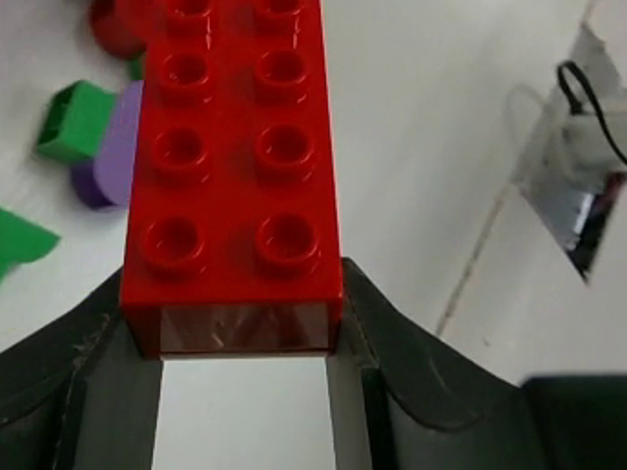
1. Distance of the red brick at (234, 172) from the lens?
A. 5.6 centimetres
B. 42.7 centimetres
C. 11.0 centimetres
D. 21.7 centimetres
C
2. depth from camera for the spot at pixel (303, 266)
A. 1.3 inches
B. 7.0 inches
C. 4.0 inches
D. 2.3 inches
C
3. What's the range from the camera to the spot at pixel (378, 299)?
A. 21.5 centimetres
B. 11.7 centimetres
B
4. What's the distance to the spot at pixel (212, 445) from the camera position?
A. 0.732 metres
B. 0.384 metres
B
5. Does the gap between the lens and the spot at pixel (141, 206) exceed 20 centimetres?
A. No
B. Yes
A
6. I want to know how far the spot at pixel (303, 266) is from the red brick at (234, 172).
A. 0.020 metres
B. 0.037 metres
A
